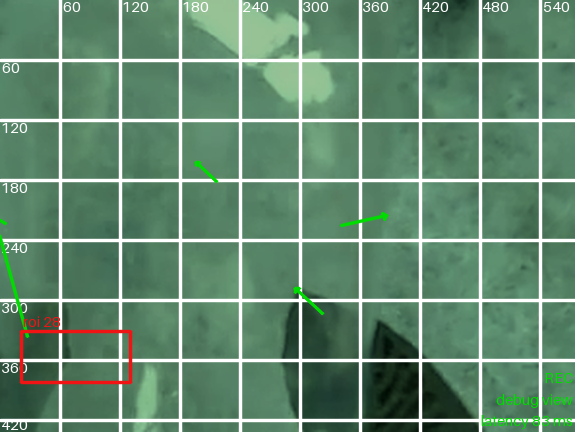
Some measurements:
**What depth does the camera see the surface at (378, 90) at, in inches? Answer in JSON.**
{"answer_in": 5.7}

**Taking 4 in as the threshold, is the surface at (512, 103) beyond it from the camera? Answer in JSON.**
{"answer": true}

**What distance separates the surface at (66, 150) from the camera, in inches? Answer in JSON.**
{"answer_in": 5.4}

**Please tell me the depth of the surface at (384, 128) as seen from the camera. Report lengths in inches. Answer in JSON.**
{"answer_in": 5.7}

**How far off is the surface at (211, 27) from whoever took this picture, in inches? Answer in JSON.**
{"answer_in": 5.4}

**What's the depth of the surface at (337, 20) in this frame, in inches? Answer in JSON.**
{"answer_in": 5.5}

